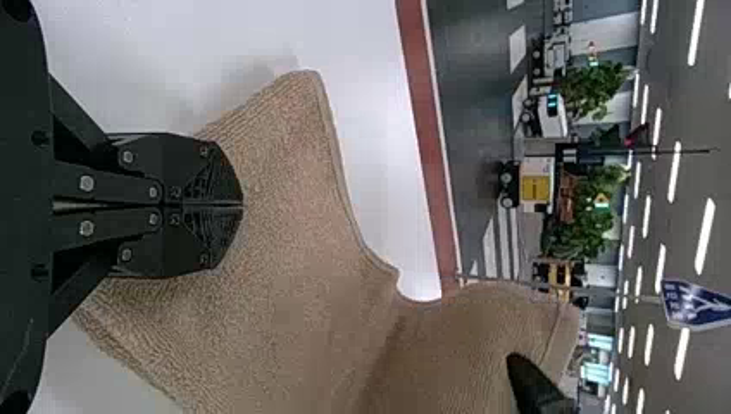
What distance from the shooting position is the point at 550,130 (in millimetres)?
6283

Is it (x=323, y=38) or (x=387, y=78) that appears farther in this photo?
(x=387, y=78)

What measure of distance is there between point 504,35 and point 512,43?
0.662 m

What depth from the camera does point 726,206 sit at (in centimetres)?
476.3

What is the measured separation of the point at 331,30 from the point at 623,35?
14.662m

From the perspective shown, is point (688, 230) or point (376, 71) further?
point (688, 230)

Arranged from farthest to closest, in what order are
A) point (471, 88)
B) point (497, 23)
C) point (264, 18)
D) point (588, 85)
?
point (588, 85) > point (497, 23) > point (471, 88) > point (264, 18)

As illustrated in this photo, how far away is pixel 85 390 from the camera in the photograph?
0.588 ft

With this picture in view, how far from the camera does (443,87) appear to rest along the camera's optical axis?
3.210 metres

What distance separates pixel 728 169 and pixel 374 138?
645.2cm

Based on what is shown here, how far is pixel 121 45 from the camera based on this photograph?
173mm

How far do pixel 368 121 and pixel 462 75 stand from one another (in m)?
3.680

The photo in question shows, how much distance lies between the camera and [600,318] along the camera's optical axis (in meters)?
9.914

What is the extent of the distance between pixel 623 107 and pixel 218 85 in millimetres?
13465

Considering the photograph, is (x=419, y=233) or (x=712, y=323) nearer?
(x=419, y=233)

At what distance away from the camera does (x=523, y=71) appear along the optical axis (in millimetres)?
6932

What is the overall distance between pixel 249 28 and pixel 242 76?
3.1 centimetres

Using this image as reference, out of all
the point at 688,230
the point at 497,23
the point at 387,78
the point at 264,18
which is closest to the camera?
the point at 264,18

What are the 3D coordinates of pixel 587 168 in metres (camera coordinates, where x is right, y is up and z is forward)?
(7.034, 1.184, 11.792)

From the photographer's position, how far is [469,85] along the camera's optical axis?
3.893 metres

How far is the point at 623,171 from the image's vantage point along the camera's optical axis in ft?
37.469

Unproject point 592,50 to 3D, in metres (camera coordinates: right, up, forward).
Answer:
(7.265, 4.962, 11.866)

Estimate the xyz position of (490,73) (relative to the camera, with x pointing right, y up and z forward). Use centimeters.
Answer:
(156.7, 166.2, 467.6)
